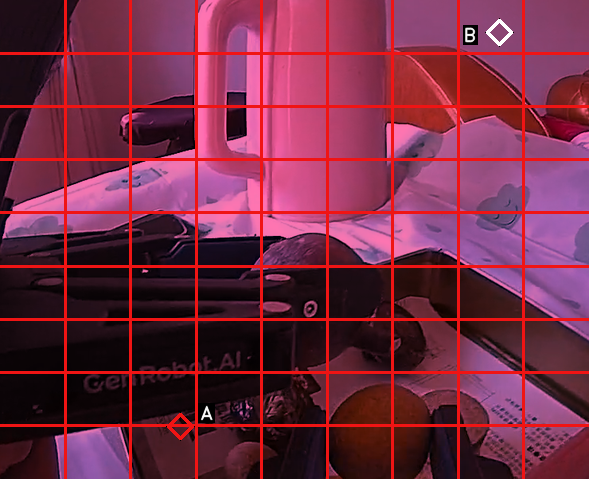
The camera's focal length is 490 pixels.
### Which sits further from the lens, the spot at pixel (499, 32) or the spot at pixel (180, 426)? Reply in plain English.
The spot at pixel (499, 32), by depth.

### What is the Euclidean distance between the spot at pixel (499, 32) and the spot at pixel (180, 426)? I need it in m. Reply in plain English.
approx 2.638 m

